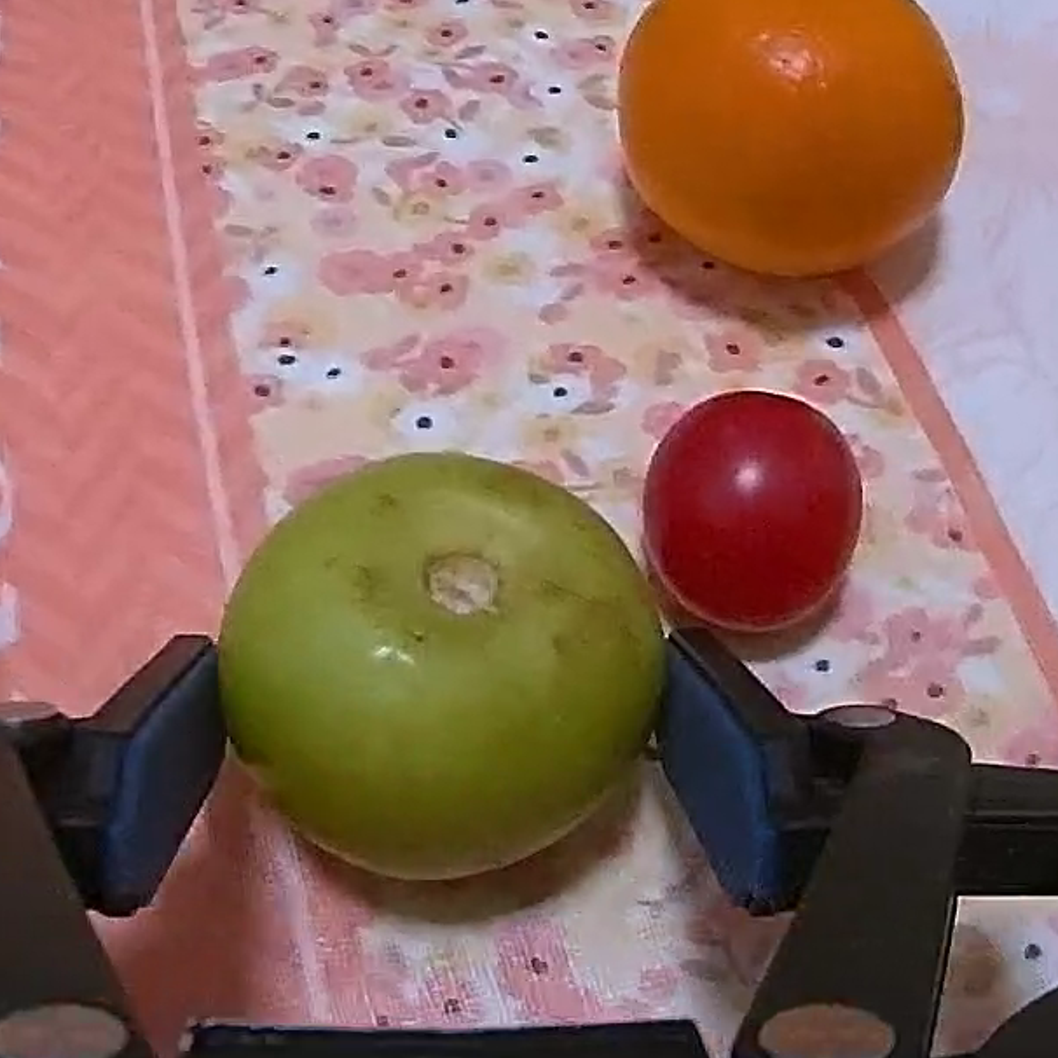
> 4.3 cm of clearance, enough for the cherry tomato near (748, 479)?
yes
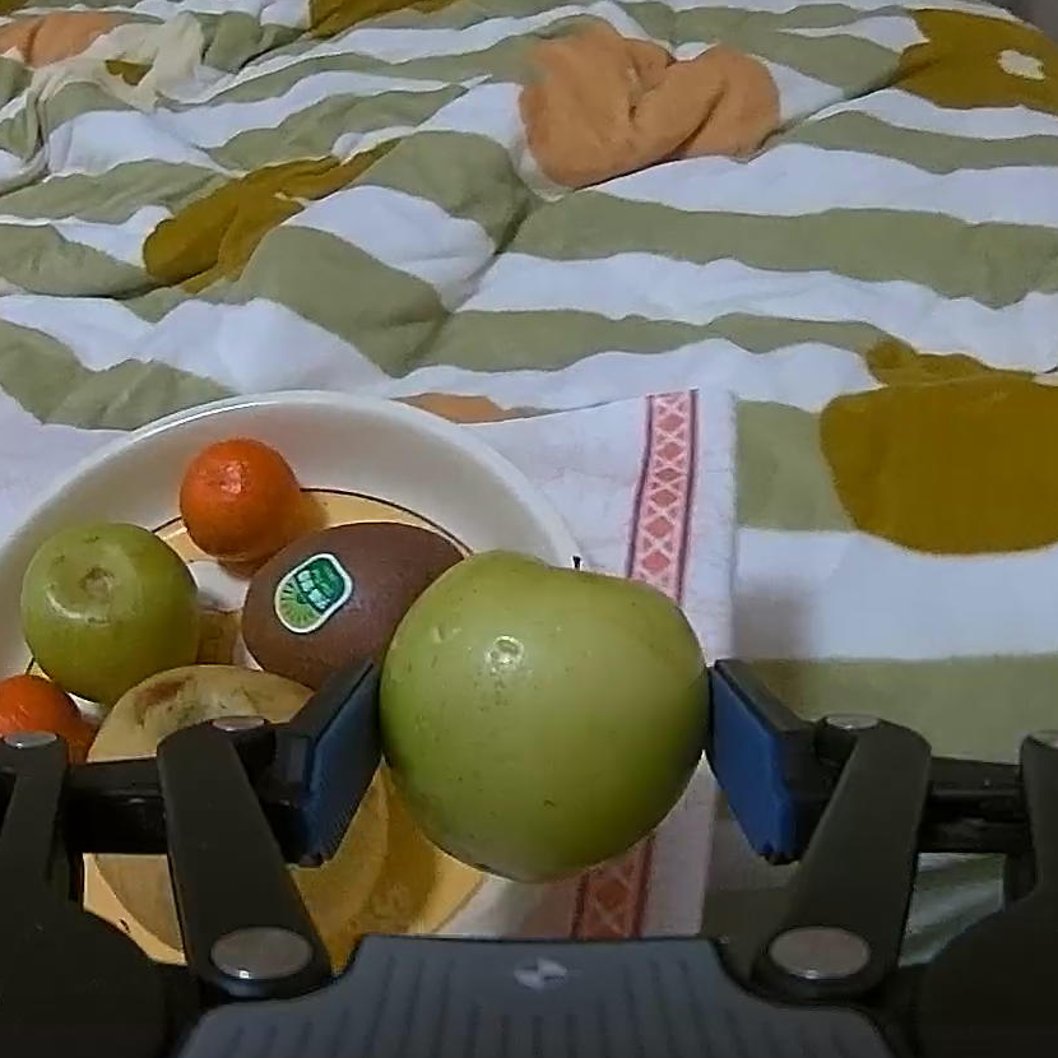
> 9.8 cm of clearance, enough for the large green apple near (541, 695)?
yes
